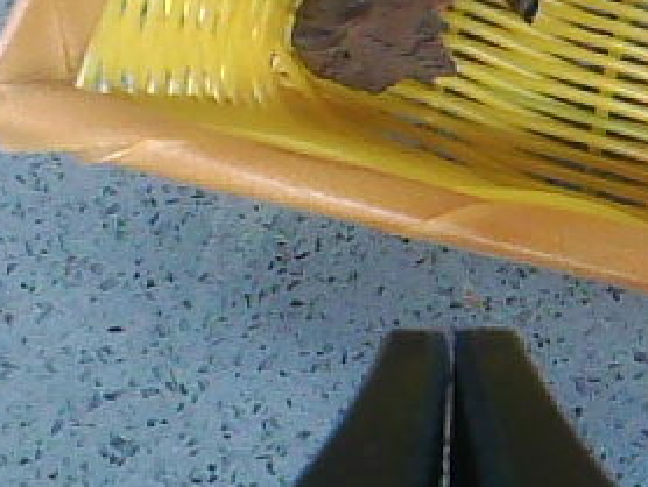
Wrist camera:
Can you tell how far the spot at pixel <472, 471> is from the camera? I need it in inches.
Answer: 3 in
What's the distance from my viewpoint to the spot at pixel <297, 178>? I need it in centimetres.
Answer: 19 cm
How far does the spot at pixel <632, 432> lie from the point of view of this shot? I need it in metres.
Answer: 0.25 m
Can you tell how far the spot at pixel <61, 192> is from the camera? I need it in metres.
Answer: 0.29 m
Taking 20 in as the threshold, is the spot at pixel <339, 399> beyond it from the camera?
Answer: no
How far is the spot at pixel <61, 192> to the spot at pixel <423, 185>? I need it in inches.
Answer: 5 in
